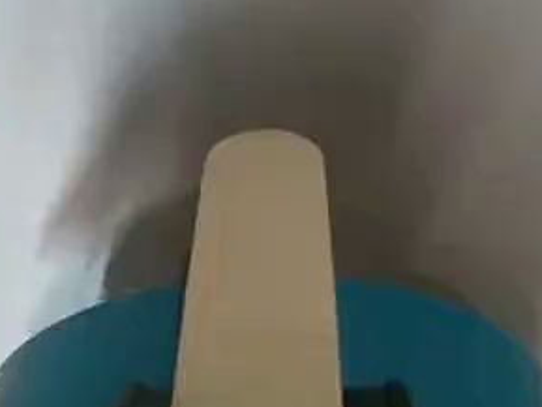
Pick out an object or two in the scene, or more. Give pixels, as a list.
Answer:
- pale beige handle (255, 349)

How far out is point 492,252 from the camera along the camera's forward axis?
0.287 meters

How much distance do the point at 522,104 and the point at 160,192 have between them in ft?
0.441

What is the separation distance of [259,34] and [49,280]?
13.4 centimetres

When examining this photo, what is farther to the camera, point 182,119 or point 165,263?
point 165,263

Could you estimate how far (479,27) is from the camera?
0.767 ft

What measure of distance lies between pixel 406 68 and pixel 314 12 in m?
0.037

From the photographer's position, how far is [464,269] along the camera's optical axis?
0.958 ft

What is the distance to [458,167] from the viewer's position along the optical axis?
0.867ft

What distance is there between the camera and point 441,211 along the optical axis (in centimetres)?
27.5

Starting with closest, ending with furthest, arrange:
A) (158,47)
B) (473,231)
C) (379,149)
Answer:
(158,47), (379,149), (473,231)

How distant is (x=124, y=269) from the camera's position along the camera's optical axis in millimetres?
292

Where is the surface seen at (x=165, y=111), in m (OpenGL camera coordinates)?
(-0.036, 0.032, -0.253)

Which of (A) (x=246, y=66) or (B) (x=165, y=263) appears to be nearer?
(A) (x=246, y=66)

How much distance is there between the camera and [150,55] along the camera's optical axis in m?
0.241

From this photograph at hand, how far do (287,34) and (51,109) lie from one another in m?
0.085

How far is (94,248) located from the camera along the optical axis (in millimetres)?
286

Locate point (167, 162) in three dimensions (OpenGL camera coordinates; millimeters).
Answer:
(-37, 15, -264)
